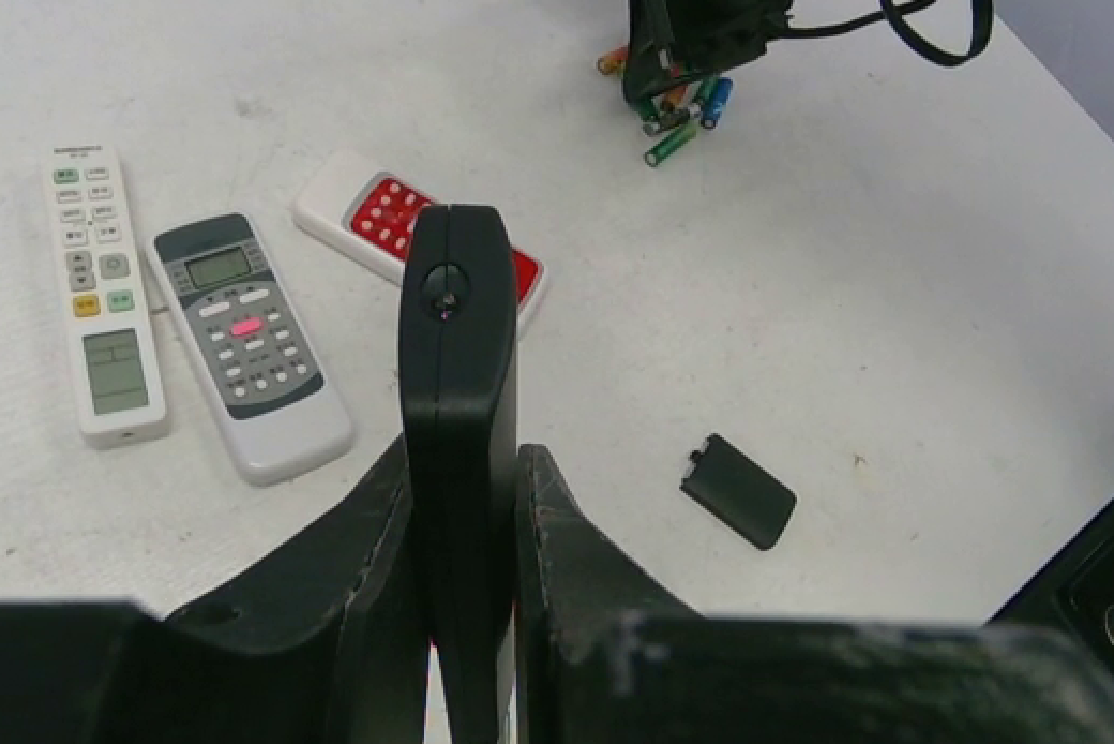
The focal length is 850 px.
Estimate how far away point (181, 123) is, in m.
0.441
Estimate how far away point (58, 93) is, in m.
0.428
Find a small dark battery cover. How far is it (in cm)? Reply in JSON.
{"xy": [725, 481], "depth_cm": 43.6}
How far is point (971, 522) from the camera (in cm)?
47.4
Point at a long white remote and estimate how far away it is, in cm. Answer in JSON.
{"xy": [114, 372], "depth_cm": 36.0}
